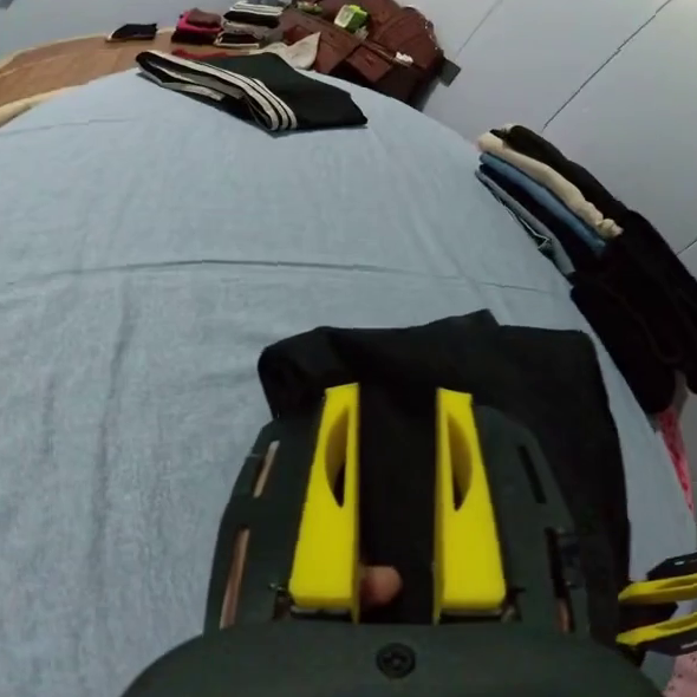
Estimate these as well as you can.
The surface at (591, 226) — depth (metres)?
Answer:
0.455 metres
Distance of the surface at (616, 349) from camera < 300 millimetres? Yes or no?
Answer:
no
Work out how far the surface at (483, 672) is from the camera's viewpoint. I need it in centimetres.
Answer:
3.3 centimetres
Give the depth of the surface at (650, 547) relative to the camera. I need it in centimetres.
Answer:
25.4 centimetres
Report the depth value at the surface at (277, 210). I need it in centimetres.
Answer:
30.1 centimetres
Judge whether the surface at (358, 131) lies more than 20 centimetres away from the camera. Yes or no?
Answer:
yes
